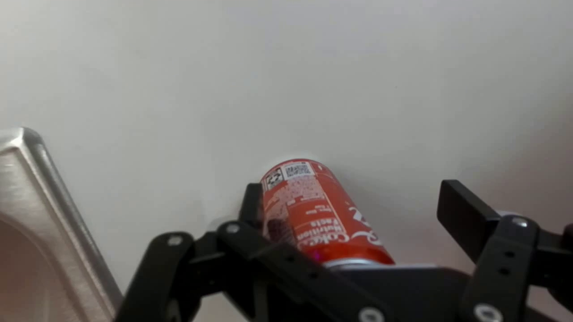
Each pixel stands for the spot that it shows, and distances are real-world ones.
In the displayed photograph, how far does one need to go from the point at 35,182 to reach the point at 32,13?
0.09 m

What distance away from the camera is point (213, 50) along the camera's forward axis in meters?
0.18

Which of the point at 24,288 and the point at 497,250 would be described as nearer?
the point at 497,250

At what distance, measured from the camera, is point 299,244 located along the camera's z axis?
0.13 metres

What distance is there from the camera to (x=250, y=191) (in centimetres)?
14.6

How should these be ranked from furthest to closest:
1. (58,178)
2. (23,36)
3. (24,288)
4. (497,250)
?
(24,288), (58,178), (23,36), (497,250)

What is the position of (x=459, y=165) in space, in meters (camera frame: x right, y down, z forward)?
(0.118, 0.002, 0.227)

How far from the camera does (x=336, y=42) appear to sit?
18.9cm

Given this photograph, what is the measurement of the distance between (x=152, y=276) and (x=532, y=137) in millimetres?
250

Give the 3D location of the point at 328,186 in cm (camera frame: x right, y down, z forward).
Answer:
(2.1, 1.3, 17.3)

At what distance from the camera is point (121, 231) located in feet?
0.71

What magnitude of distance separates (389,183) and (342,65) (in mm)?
87

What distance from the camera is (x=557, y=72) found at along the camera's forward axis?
0.21 meters

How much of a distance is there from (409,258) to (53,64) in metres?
0.27

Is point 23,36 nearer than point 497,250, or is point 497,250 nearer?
point 497,250

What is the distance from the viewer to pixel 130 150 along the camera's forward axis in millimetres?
196

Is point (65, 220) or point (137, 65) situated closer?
point (137, 65)

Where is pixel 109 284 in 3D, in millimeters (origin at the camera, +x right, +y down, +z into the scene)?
(-124, 84, 227)

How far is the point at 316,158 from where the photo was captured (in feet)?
0.70

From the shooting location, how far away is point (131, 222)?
0.21 metres

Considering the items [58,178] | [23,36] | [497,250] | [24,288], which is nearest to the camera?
[497,250]

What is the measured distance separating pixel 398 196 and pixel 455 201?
8.6cm

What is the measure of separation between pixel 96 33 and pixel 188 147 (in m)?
0.08
